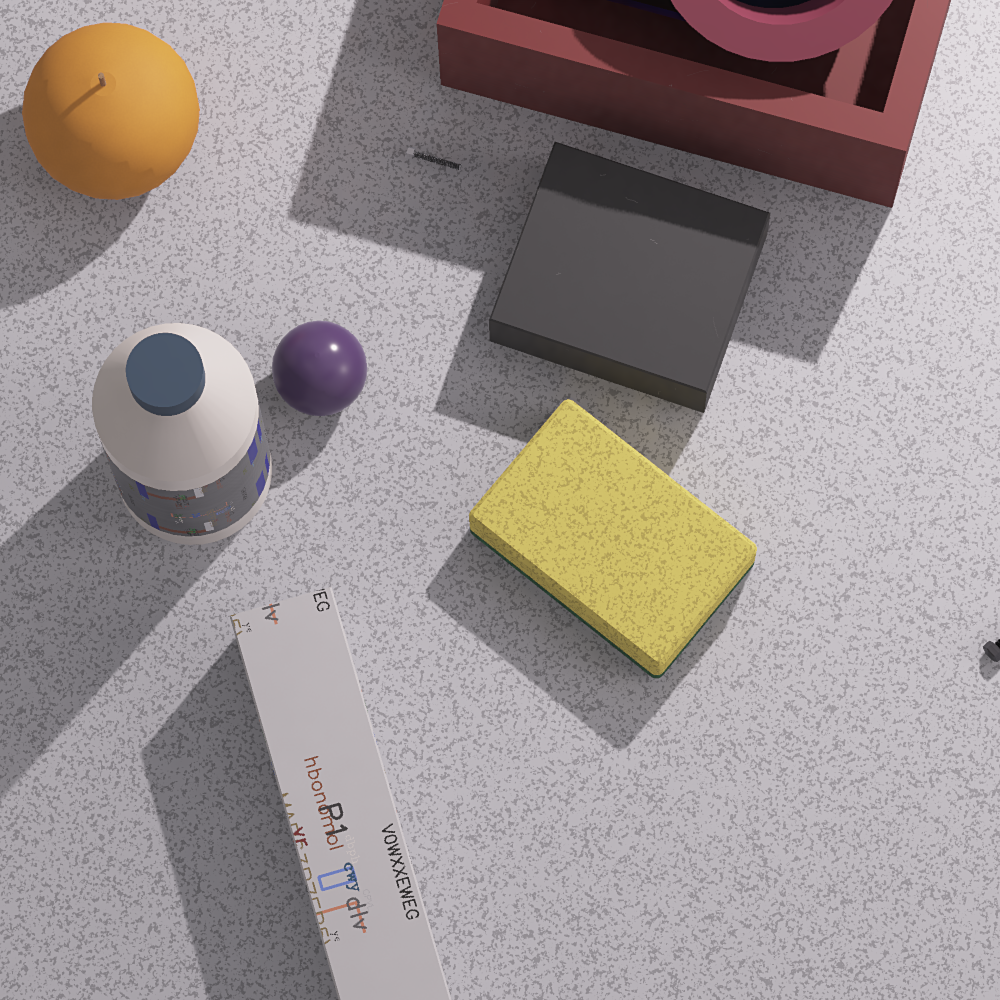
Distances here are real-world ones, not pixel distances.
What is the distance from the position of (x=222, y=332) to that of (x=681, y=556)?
22.0 centimetres

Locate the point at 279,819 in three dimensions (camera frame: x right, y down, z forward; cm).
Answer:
(-9.1, 13.1, 183.1)

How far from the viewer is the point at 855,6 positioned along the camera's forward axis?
1.81 meters

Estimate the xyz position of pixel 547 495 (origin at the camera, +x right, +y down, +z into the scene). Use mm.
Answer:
(20, -2, 1837)

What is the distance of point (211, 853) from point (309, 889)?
2.45 inches

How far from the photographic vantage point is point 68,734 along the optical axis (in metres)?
1.84

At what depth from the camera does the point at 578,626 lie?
1850 mm

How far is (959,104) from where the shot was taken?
1.90m

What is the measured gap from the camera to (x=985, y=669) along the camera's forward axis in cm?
184.3

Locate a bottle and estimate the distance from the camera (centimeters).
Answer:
[183,433], 174.2 centimeters

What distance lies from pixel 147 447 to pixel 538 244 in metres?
0.21

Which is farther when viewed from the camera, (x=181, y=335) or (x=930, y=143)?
(x=930, y=143)

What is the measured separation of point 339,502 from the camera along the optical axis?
1.86 metres

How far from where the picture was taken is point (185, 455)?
174.9cm

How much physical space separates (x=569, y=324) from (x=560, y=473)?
0.06m

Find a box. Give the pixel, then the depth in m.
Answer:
(629, 277), 1.853 m

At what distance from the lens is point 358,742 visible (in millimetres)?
1798
